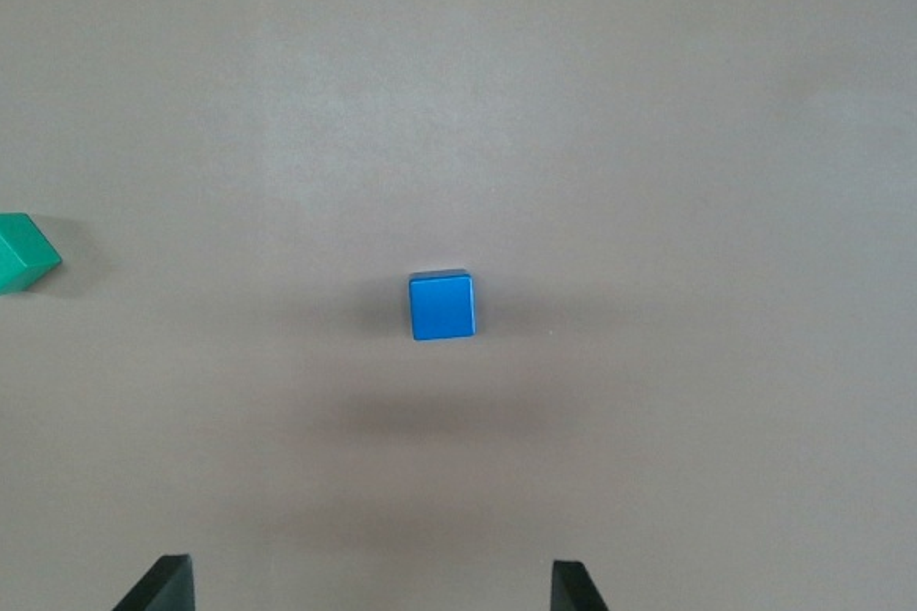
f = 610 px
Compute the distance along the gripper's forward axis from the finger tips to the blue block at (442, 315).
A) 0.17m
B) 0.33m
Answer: B)
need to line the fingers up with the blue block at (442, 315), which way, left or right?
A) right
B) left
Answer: A)
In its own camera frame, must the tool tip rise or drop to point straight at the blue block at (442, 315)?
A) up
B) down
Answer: A)
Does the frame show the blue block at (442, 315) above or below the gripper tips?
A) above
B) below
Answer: A)
